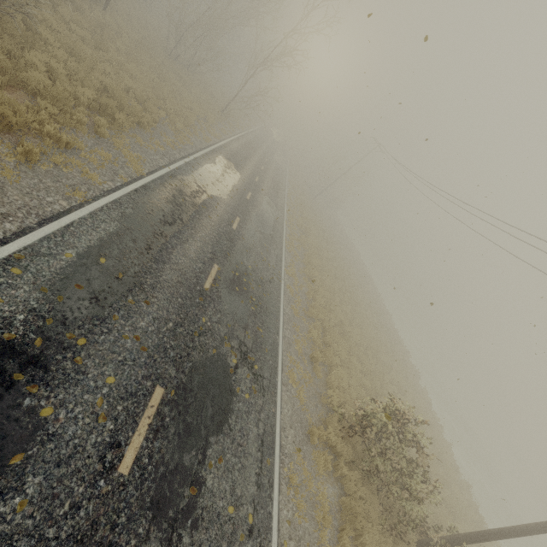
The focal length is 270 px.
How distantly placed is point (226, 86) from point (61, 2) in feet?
107

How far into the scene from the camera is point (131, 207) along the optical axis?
26.6ft

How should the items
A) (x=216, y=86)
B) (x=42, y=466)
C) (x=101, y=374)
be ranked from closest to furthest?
(x=42, y=466), (x=101, y=374), (x=216, y=86)

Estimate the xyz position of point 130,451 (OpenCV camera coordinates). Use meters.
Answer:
(-2.31, 2.88, 4.42)

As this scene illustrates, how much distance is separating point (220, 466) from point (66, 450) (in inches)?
112

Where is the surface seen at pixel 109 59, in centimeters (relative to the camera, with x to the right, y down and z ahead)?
(-793, -1038, 1326)

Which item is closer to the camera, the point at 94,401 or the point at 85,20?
the point at 94,401

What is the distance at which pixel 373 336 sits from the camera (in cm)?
2212

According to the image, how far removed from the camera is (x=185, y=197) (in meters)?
11.0

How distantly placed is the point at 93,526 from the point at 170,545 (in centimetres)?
124

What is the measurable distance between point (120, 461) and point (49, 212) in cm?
533

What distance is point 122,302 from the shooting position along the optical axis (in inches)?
234

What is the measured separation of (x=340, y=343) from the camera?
1513cm

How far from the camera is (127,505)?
4.01 metres

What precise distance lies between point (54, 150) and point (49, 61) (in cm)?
477

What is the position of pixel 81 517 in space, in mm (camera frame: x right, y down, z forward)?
(-2509, 3191, 3576)

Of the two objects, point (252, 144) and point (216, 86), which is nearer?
point (252, 144)

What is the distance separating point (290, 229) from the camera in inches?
849

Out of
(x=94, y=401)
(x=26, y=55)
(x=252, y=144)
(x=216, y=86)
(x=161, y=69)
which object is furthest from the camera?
(x=216, y=86)

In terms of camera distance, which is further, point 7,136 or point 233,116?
point 233,116

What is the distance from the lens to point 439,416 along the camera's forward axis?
1041 inches
